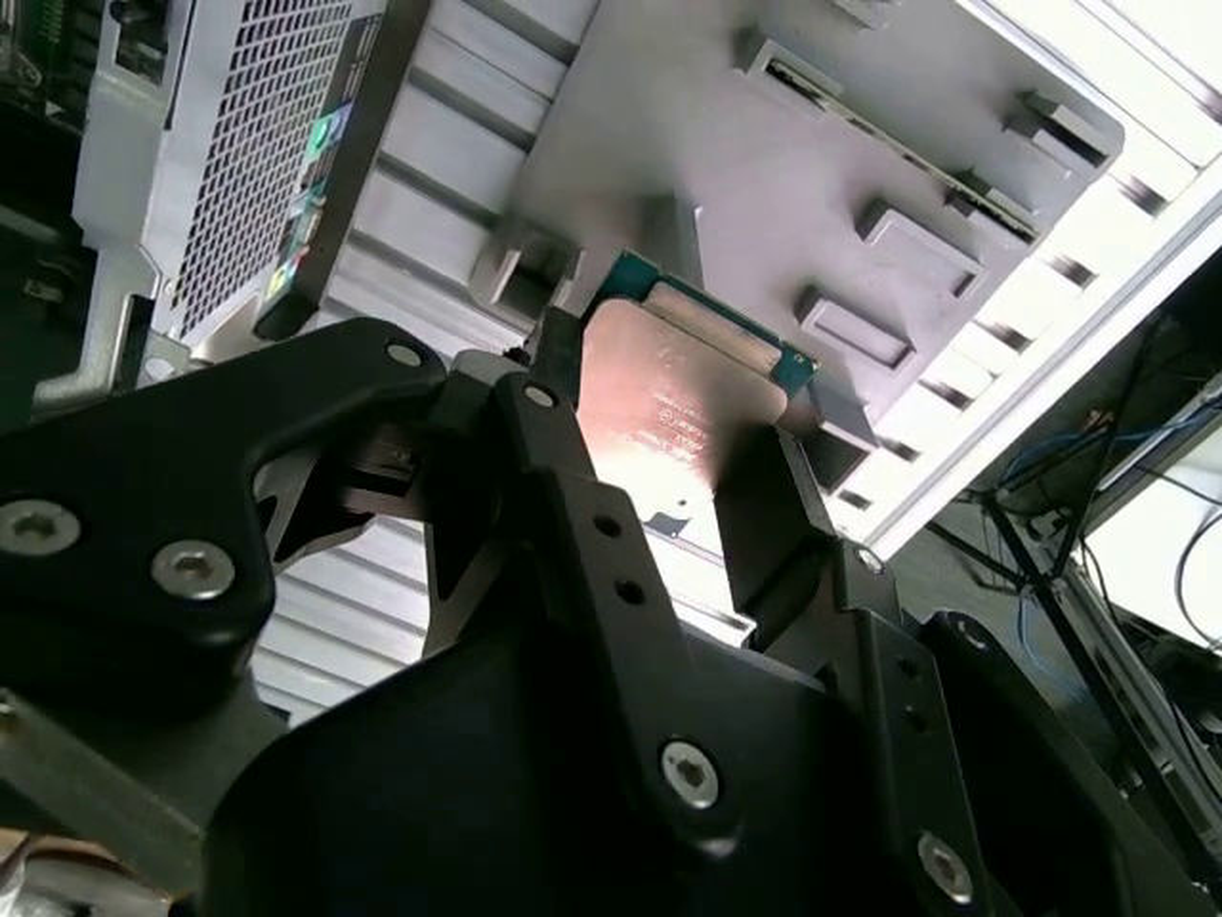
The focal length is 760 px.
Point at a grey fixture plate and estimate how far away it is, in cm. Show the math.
Position in the image: (673, 109)
Edge pixels: (565, 84), (1031, 251)
Size in the image = √((1031 − 565)² + (251 − 84)²) = 495 px
Actual size ≈ 20.7 cm
Distance = focal length × actual size ÷ size in the image = 760 × 20.7 ÷ 495 = 31.8 cm
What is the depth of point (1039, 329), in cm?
37.0
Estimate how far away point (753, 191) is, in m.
0.332
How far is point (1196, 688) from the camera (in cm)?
167.5
